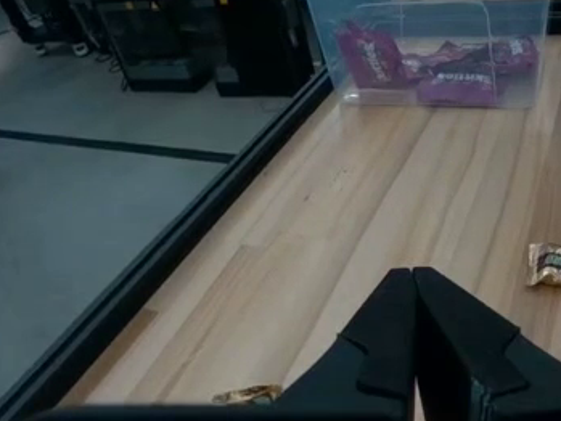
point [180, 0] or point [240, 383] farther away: Point [180, 0]
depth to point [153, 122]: 2.762 m
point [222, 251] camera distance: 0.422 m
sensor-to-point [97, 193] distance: 2.329 m
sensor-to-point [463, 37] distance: 0.454 m
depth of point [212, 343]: 0.351 m
